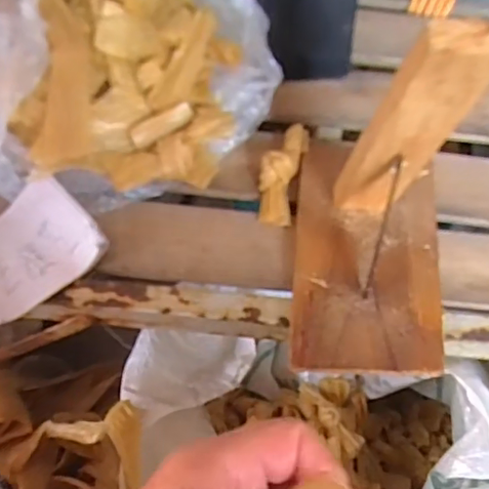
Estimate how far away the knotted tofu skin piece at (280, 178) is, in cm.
41.7
